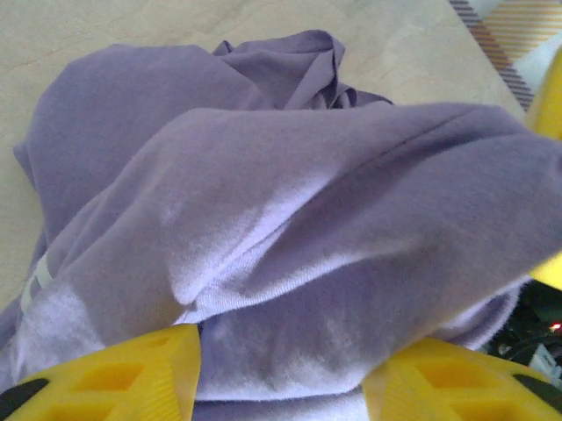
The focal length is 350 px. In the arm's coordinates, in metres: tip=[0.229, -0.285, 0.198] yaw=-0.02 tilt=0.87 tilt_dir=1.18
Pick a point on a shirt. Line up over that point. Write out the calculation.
Shirt: at (290, 219)
Where the gripper would land: (278, 342)
Gap right in the picture ≈ -0.008 m (measured in the arm's xy plane; from this camera angle, the point appears right of the landing spot)
Gap up in the picture ≈ 0.027 m
Picture right, in the arm's axes = (cos(yaw), sin(yaw)) = (cos(-0.02), sin(-0.02)) = (1.000, -0.020)
Picture up, in the arm's axes = (-sin(yaw), cos(yaw)) = (0.020, 1.000)
Move = gap right × picture right + gap up × picture up = -0.008 × (1.000, -0.020) + 0.027 × (0.020, 1.000) = (-0.007, 0.027) m
Target = tip + move = (0.229, -0.285) + (-0.007, 0.027) = (0.222, -0.258) m
Distance to move = √((-0.007)² + 0.027²) = 0.028 m
Already lined up (within 0.02 m)? 0.028 ≥ 0.02, so no
